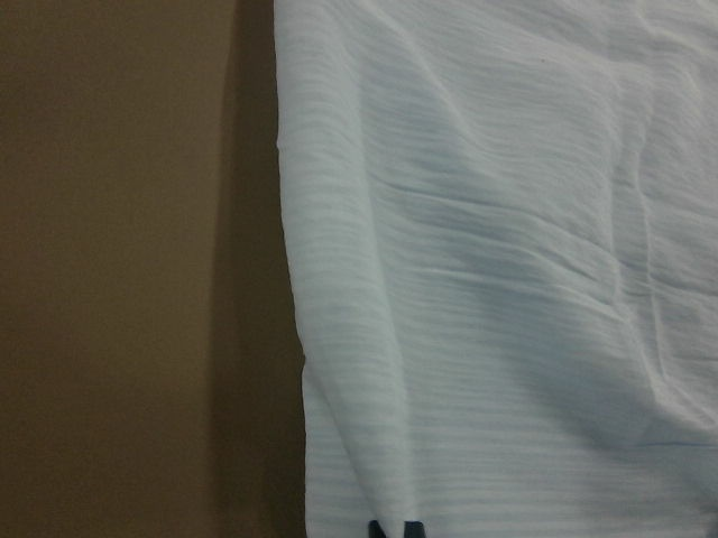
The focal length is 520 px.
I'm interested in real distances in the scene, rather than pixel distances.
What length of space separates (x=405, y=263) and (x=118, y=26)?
14.1cm

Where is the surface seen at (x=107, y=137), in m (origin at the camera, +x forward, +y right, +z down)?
(0.186, -0.090, -0.048)

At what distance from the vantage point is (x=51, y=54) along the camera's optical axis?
18.6cm

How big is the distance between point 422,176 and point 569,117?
0.284 ft

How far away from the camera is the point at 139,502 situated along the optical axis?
167 mm

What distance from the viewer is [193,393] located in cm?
17.8

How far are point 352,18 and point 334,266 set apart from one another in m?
0.117

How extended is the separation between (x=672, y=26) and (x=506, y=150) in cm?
14.3

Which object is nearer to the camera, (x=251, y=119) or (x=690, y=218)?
(x=251, y=119)

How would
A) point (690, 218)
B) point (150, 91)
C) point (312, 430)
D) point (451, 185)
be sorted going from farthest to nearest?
point (690, 218) → point (451, 185) → point (150, 91) → point (312, 430)

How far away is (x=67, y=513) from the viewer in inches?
6.31

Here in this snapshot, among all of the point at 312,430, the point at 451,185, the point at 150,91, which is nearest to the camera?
the point at 312,430

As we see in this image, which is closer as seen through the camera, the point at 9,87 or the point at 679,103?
the point at 9,87

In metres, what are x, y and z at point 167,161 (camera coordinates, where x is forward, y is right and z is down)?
(0.191, -0.070, -0.040)

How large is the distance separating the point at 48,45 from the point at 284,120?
90mm

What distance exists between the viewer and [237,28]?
0.688 ft

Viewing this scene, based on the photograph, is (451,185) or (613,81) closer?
(451,185)

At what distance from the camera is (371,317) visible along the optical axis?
16.6 cm

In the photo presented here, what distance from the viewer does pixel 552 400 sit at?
21.6 cm

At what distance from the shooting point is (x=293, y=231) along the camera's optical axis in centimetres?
17.0

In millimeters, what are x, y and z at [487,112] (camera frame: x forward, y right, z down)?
(232, 57, -71)

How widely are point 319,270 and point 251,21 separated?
0.117 m

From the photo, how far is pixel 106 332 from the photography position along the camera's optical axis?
0.570ft
